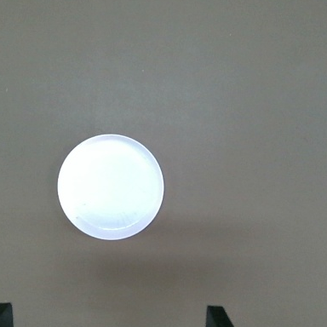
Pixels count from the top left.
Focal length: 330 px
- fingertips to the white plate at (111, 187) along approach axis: 0.428 m
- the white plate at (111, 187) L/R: left
